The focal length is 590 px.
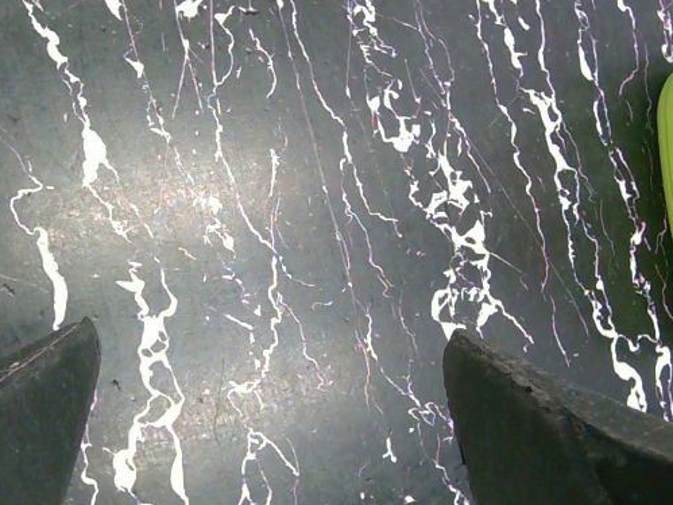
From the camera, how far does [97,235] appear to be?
28.8cm

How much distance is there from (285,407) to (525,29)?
31.7cm

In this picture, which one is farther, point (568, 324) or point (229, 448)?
point (568, 324)

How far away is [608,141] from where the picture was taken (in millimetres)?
473

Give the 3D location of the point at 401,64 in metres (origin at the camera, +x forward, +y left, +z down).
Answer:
(0.384, -0.040, -0.121)

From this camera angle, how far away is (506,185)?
0.421m

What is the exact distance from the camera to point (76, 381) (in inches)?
5.04

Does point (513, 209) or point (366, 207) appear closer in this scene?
point (366, 207)

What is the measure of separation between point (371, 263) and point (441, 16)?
17.6 centimetres

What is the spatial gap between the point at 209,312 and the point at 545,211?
25.8 cm

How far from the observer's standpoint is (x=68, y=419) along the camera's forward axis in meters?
0.123

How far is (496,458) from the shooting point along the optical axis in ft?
0.377

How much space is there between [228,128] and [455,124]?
160 millimetres

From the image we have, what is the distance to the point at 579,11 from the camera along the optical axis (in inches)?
18.36

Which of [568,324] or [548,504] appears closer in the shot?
[548,504]

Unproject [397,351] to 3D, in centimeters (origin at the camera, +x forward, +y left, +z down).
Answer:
(36.9, -3.7, 6.2)

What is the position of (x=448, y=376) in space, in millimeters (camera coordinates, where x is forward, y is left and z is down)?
(148, -27, 31)

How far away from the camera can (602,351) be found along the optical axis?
17.97 inches

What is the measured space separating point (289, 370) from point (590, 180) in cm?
28.0

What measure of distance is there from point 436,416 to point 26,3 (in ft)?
1.094

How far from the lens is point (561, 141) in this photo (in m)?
0.449

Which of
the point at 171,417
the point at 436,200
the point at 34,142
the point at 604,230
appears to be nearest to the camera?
the point at 34,142

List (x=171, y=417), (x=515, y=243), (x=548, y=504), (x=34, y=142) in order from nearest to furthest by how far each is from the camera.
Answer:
(x=548, y=504)
(x=34, y=142)
(x=171, y=417)
(x=515, y=243)
